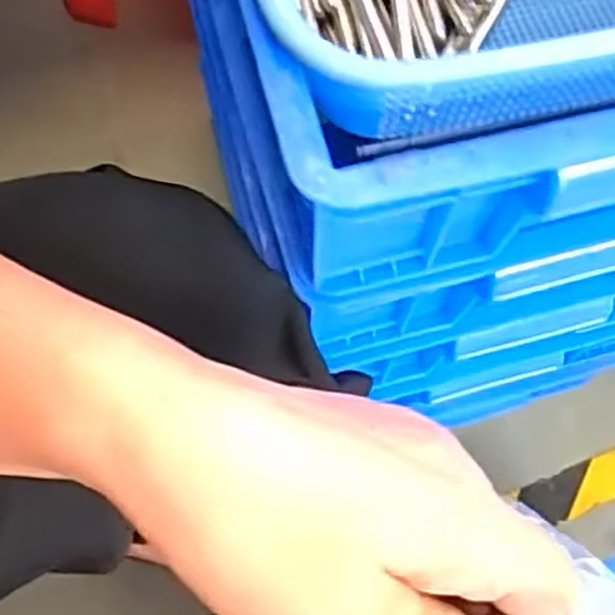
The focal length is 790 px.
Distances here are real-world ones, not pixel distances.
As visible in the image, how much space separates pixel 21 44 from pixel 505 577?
0.895 metres

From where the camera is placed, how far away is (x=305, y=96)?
272mm

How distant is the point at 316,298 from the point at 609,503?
49.8 centimetres

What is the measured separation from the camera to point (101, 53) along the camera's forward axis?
0.909 metres

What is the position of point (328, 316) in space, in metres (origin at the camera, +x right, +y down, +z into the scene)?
(0.010, 0.002, 0.373)

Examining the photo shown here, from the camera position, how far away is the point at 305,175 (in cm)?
26.6

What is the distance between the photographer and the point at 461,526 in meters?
0.200

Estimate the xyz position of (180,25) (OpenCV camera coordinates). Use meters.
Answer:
(-0.145, -0.325, 0.874)

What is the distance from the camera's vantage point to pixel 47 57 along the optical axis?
91.6 cm

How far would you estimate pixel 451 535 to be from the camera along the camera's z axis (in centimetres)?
19.8

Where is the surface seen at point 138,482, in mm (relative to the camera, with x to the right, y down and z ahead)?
(-40, 40, 197)

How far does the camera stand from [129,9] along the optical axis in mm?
900

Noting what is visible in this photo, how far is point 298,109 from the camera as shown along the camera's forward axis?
0.893ft

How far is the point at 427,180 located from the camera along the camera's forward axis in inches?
10.57
